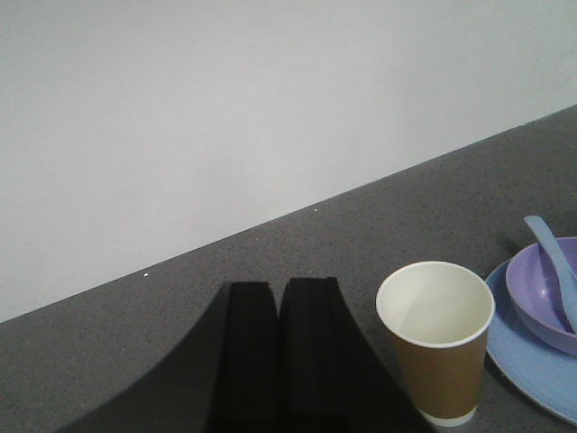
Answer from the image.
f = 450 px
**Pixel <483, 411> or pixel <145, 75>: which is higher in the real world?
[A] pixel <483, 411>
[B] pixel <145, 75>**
B

